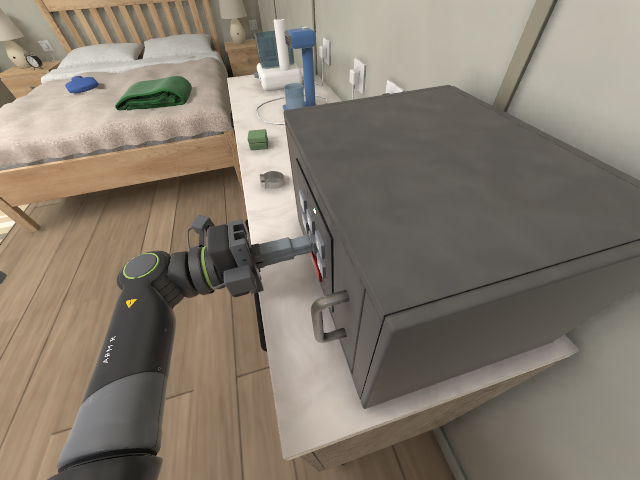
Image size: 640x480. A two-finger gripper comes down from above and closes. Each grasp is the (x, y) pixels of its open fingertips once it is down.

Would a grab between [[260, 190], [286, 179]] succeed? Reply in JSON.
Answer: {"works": false, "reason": "blocked"}

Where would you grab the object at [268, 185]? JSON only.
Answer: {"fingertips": [[258, 188], [287, 183]]}

